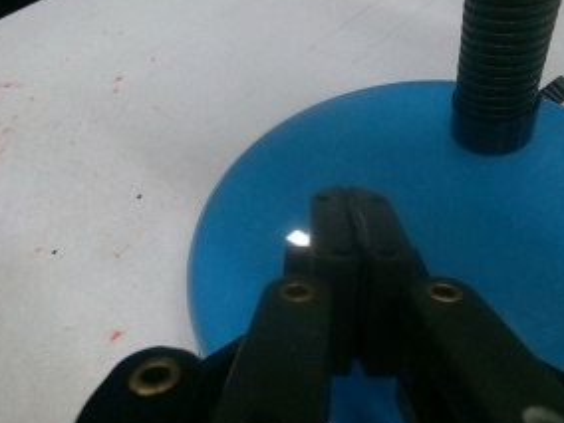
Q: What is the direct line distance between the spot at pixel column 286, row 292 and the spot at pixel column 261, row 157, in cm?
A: The distance is about 8.2 centimetres.
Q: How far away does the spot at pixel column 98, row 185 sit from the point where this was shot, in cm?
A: Roughly 19.9 centimetres from the viewpoint.
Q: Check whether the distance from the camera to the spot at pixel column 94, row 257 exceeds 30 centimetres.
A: No.
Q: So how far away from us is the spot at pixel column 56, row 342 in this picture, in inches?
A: Approximately 5.9 inches.
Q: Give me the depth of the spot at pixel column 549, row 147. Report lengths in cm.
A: Its depth is about 12.2 centimetres.
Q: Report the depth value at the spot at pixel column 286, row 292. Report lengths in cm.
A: I'd say 7.3 centimetres.
